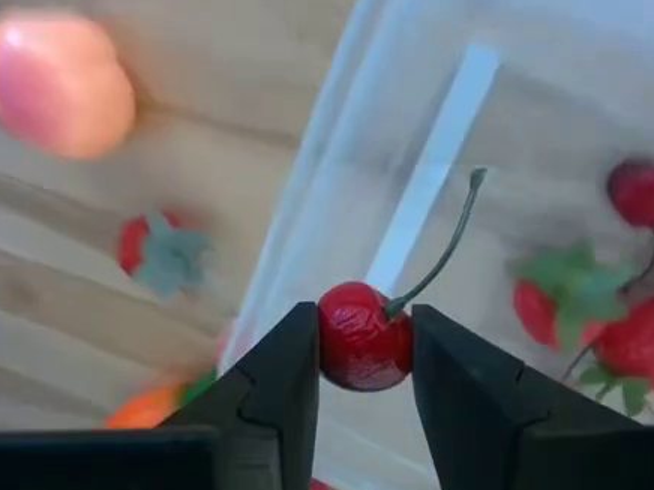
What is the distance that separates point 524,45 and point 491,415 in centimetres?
15.0

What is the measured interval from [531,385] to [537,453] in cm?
1.4

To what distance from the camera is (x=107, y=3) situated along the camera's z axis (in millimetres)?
209

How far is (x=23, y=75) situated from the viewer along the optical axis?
7.31 inches

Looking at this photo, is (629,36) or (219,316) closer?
(629,36)

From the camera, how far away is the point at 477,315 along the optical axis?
0.217m

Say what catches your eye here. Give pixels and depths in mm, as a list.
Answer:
- red cherry [362, 337]: 96 mm

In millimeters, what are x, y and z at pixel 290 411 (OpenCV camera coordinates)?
(-5, 21, 63)

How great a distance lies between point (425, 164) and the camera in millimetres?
197

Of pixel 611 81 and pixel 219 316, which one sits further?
pixel 219 316

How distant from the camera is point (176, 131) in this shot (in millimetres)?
223

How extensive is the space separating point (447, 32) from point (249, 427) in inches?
6.51

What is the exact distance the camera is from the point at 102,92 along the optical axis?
18.6 cm

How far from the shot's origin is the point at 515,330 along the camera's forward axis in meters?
0.215

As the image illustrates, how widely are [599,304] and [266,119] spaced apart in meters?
0.156

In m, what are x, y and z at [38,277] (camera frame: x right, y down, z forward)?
(-0.168, 0.019, 0.284)

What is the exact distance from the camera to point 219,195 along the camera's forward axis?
0.231 m
